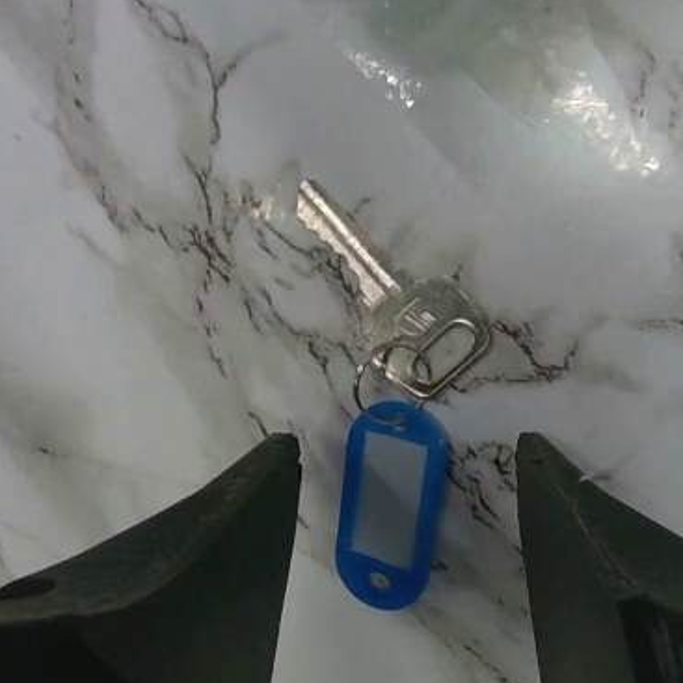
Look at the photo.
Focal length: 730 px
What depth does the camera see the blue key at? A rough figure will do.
about 16 cm
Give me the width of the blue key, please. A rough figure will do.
about 2 cm
